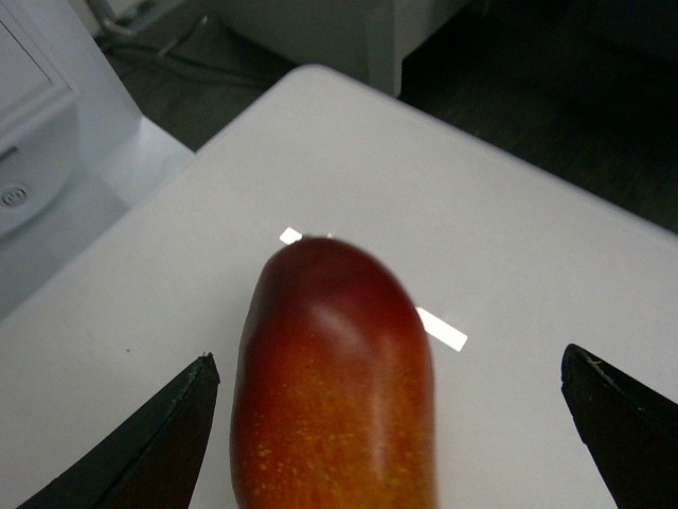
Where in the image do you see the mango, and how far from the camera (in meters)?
[334, 383], 0.110 meters

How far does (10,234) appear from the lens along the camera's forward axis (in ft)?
0.793

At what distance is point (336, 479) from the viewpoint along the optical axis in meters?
0.100

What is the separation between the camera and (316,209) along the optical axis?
0.223 meters

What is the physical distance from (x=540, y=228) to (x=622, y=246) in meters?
0.038

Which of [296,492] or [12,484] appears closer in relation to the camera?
[296,492]

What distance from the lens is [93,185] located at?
10.49 inches

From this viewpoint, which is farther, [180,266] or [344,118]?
[344,118]

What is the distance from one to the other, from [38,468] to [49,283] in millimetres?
87

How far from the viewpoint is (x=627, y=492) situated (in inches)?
3.15

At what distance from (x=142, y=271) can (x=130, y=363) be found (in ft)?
0.151

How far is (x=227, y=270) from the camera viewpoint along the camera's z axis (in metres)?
0.210

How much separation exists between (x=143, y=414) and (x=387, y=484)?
0.059 meters

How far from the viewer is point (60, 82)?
0.221m

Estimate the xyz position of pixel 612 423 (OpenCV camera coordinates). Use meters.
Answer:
(0.051, 0.031, 0.082)

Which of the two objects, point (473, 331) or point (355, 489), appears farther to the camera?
point (473, 331)

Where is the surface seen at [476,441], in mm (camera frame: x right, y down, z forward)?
(50, 70, 167)

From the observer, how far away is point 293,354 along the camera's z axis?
115mm
